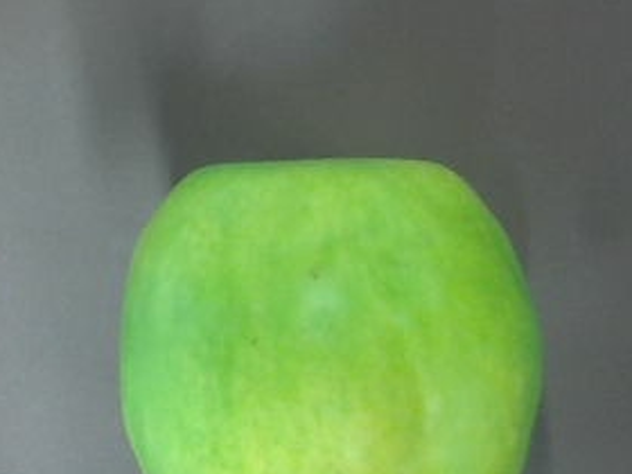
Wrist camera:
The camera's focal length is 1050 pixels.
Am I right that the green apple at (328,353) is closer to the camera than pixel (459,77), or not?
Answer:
Yes.
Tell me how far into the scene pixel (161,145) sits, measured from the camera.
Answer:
About 24.1 cm.
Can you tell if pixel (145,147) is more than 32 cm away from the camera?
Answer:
No.
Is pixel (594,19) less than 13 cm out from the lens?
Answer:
No.
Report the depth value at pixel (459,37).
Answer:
About 23.2 cm.
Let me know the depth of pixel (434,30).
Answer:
About 23.2 cm.
